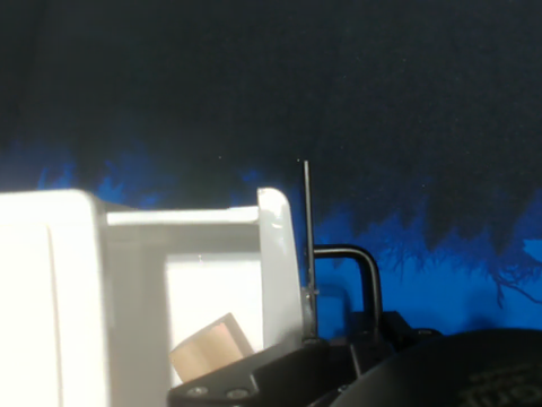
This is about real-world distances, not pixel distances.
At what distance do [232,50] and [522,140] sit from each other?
0.728 feet

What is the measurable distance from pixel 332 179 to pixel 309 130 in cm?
4.0

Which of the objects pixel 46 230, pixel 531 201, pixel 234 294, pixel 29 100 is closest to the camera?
pixel 46 230

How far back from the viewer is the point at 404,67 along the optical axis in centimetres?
37.4

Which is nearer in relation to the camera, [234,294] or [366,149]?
[234,294]

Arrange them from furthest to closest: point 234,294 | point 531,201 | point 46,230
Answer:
point 531,201 > point 234,294 > point 46,230

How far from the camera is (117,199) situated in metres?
0.379

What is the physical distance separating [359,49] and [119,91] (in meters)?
0.181

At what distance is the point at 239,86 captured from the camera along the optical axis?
0.381m

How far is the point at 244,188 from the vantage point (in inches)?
14.72

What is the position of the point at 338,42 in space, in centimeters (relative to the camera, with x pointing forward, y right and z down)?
(37.9, 5.0, -11.9)

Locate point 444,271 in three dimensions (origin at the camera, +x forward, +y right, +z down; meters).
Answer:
(0.358, 0.123, 0.048)

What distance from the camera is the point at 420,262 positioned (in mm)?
360

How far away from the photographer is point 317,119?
0.375 metres

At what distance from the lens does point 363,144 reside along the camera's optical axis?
0.371 m

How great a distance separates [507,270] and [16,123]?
372mm

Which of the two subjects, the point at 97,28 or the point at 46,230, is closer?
the point at 46,230

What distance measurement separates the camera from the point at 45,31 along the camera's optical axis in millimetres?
393

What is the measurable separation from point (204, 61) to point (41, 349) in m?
0.259

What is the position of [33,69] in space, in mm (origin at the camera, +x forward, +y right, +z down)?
(391, -177, -100)

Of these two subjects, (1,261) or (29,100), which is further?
(29,100)

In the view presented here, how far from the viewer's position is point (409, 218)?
36.3 centimetres

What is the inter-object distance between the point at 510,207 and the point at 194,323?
0.765 feet
